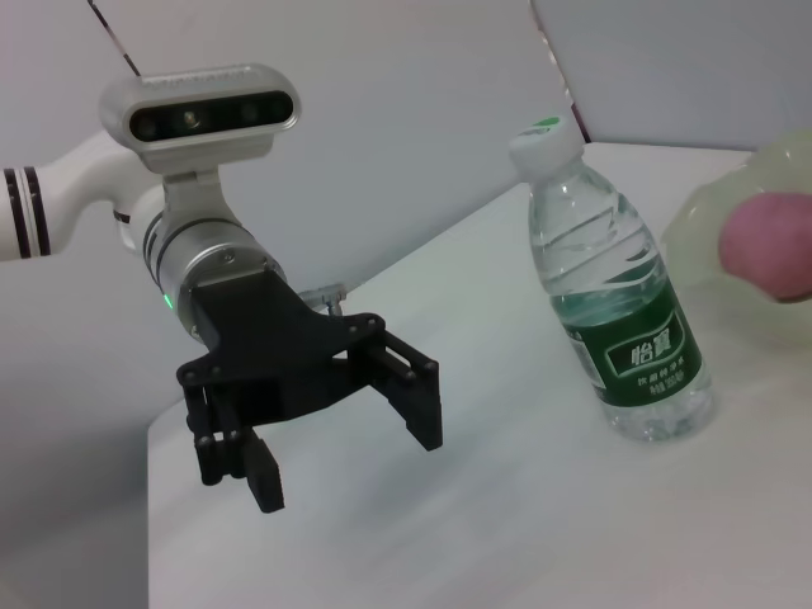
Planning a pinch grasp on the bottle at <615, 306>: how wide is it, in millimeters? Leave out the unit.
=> 59
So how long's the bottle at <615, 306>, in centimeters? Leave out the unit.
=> 18.2
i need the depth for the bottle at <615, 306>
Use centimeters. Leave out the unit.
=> 37.6
